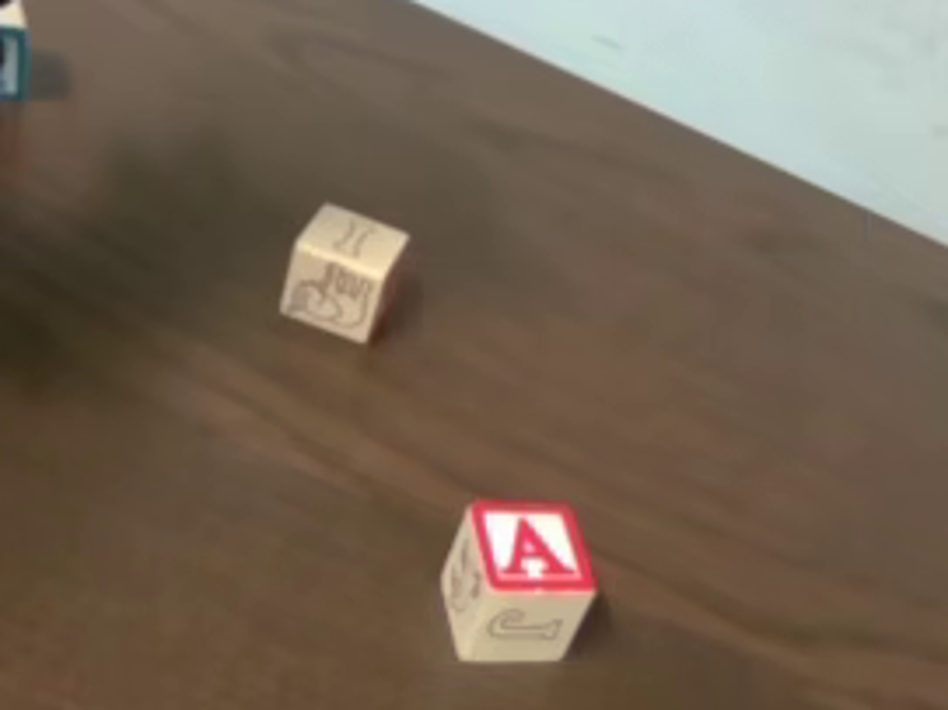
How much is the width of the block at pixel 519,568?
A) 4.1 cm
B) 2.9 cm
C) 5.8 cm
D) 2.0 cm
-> A) 4.1 cm
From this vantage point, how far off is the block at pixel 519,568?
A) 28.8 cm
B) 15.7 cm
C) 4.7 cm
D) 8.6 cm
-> A) 28.8 cm
